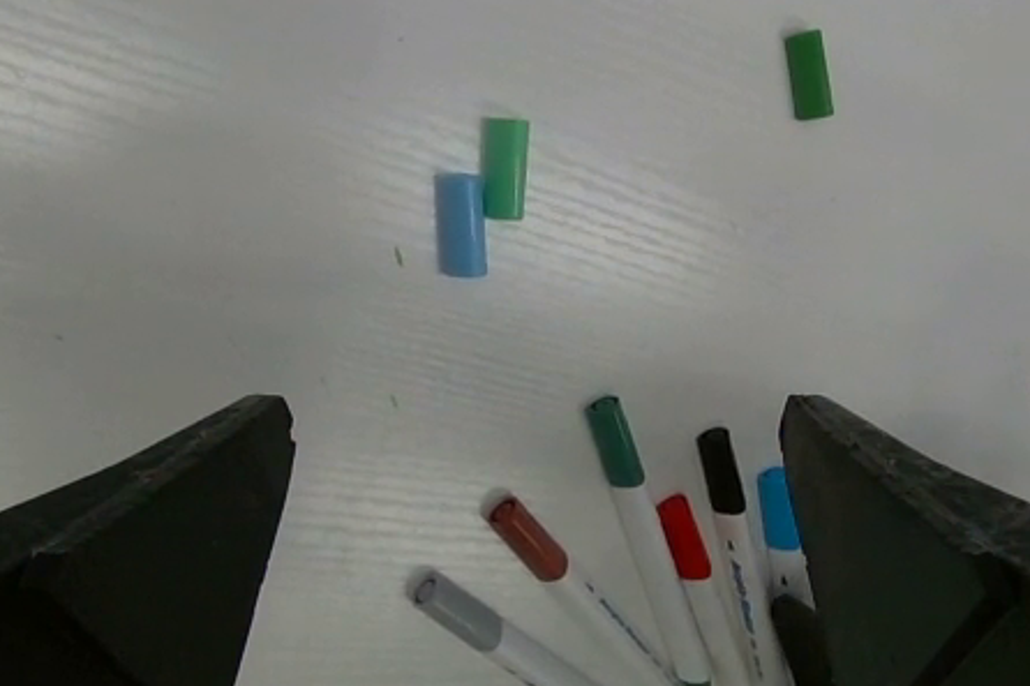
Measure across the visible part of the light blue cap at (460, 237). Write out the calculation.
Actual size ~ 3.1 cm
Endpoints: (460, 172), (460, 278)
Size in pixels = 278 - 172 = 106 px
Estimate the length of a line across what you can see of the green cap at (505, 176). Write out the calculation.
Actual size ~ 3.0 cm
Endpoints: (505, 118), (505, 220)
Size in pixels = 220 - 118 = 102 px
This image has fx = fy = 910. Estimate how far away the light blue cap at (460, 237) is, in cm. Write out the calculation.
Distance = focal length * actual size / size in pixels = 910 * 3.1 / 106 = 26.6 cm
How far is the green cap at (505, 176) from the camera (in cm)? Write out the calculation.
Distance = focal length * actual size / size in pixels = 910 * 3.0 / 102 = 26.8 cm
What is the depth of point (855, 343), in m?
0.350
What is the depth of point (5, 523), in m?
0.092
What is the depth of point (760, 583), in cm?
34.5
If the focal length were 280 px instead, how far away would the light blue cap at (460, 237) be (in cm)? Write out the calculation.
Distance = focal length * actual size / size in pixels = 280 * 3.1 / 106 = 8.2 cm
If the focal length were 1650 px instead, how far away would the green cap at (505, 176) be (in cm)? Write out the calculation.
Distance = focal length * actual size / size in pixels = 1650 * 3.0 / 102 = 48.5 cm
